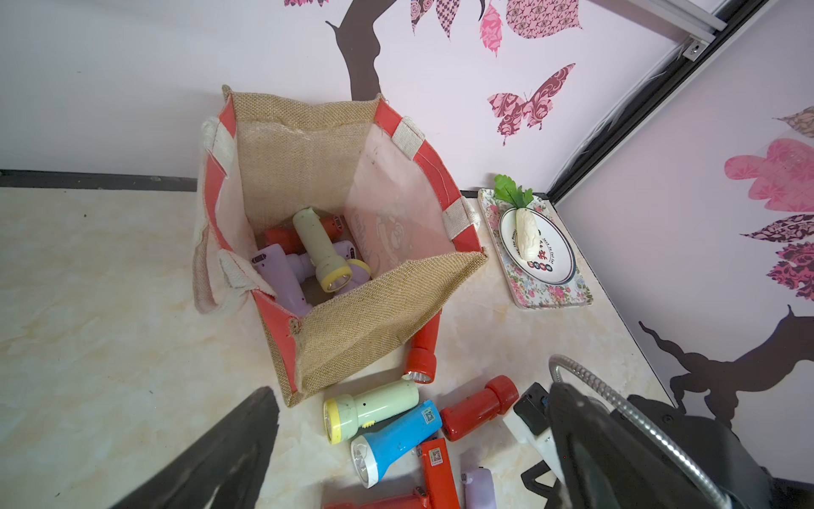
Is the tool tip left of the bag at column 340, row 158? no
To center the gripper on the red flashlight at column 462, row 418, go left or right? right
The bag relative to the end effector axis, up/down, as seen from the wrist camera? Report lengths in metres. 0.012 up
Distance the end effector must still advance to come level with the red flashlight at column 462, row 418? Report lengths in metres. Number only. 0.182
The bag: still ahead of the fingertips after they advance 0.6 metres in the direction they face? no
